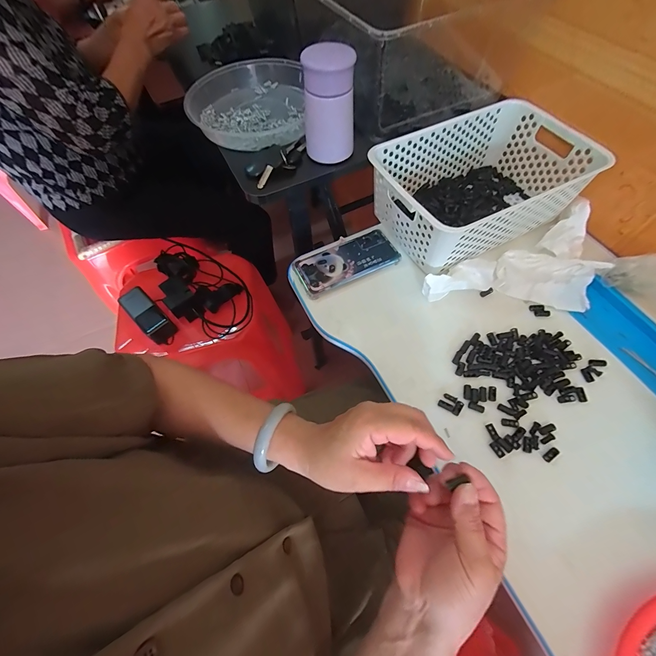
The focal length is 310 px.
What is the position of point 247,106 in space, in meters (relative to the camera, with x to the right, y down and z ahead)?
(-0.146, -0.404, 0.564)

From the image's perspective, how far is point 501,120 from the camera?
56.2 centimetres

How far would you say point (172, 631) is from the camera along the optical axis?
192 mm

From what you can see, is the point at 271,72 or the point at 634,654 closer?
the point at 634,654

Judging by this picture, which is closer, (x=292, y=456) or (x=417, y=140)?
(x=292, y=456)

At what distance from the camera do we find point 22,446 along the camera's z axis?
196mm

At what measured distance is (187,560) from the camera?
0.723ft

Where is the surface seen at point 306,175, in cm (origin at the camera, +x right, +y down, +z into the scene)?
(-3.4, -23.8, 48.2)

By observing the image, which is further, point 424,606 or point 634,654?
point 634,654

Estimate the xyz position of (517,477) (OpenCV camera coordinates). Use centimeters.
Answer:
(21.6, 17.1, 35.2)

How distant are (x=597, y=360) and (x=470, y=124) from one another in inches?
17.18

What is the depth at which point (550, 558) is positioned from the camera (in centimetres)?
31.5

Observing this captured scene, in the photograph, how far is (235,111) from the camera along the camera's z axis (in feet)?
1.820

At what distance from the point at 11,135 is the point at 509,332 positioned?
949 millimetres

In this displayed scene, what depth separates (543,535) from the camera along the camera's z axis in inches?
12.85

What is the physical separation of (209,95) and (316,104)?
0.904 ft

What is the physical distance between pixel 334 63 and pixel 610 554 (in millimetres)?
633

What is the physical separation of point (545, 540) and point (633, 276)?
389 mm

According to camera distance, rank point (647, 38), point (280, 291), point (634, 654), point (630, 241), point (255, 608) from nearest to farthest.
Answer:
point (255, 608), point (634, 654), point (647, 38), point (630, 241), point (280, 291)

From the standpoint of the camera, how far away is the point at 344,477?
0.258 m

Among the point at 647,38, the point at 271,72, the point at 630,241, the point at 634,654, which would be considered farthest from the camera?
the point at 271,72

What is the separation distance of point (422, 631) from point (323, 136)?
58.9 cm

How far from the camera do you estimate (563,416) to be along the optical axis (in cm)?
38.4
